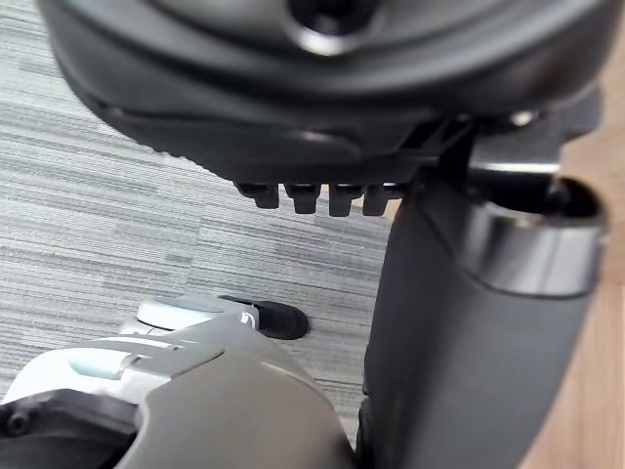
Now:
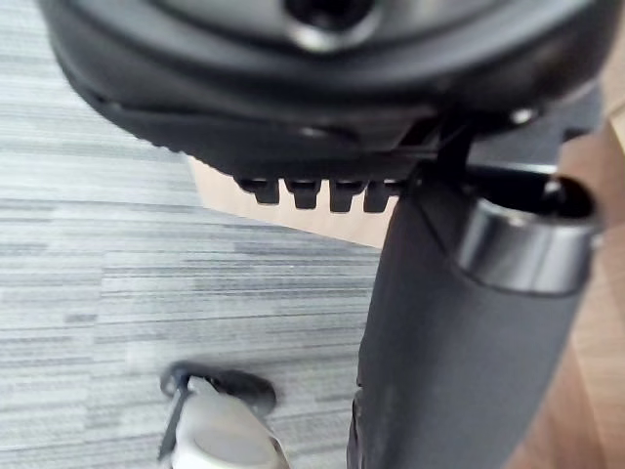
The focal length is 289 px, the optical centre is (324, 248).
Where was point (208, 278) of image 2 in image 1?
[287, 245]
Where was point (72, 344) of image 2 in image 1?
[170, 279]
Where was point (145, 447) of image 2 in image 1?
hidden
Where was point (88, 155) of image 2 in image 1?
hidden
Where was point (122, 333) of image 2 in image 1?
[210, 278]
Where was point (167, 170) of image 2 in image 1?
hidden
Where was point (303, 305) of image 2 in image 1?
[367, 286]
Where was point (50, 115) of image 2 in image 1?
hidden
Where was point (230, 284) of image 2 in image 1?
[305, 254]
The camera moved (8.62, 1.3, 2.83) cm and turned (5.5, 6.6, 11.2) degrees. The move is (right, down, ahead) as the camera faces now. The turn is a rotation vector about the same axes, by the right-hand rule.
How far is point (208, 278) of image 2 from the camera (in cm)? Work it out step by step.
In image 1: (287, 245)
Lens distortion: small
Corrected for the turn = (287, 245) rotated by (-5.5, -6.6, -11.2) degrees = (255, 284)
Shift in x = 255 - 208 = 47 px
Pixels from centre = 255 - 324 = -69 px
Depth = (focal length * move right - pixels from centre * move ahead) / shift = (289 * 8.62 - (-69) * 2.83) / 47 = (2491.18 - (-195.27)) / 47 = 2686.45 / 47 = 57.2 cm
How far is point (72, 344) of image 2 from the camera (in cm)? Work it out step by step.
In image 1: (170, 279)
Lens distortion: small
Corrected for the turn = (170, 279) rotated by (-5.5, -6.6, -11.2) degrees = (133, 346)
Shift in x = 133 - 72 = 61 px
Pixels from centre = 133 - 324 = -191 px
Depth = (focal length * move right - pixels from centre * move ahead) / shift = (289 * 8.62 - (-191) * 2.83) / 61 = (2491.18 - (-540.53)) / 61 = 3031.71 / 61 = 49.7 cm
